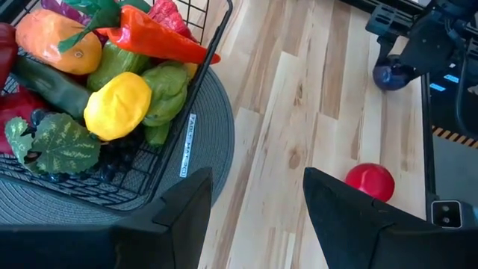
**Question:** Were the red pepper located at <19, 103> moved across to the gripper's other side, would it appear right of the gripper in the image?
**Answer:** yes

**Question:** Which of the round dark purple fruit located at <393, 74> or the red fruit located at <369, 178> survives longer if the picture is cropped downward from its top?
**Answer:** the red fruit

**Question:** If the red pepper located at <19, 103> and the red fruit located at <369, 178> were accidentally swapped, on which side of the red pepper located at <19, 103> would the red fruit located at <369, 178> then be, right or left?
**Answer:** left

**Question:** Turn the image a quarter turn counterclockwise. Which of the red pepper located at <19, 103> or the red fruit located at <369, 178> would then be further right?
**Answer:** the red fruit

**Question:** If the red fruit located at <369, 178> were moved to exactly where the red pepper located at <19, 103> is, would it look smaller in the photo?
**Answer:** no

